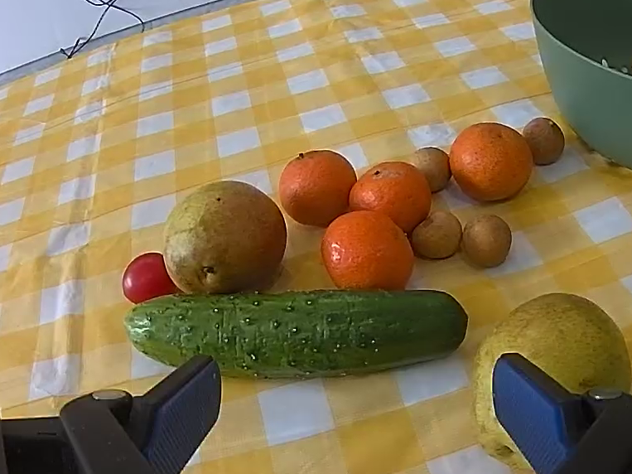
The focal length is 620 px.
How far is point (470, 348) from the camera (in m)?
0.277
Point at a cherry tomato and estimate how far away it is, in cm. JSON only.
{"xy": [148, 277], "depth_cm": 31.1}
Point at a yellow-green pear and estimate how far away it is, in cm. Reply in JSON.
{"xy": [557, 353], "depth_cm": 20.0}
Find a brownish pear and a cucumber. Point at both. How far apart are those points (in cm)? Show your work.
Brownish pear: pixel (227, 236), depth ≈ 27.9 cm
Cucumber: pixel (299, 332), depth ≈ 25.5 cm
Offset in the image plane ≈ 5.3 cm
Depth offset = 27.9 − 25.5 = 2.4 cm
Straight-line distance = √(offset in the image plane² + depth offset²) = √(5.3² + 2.4²) = 5.8 cm
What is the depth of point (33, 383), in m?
0.290
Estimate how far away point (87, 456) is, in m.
0.077
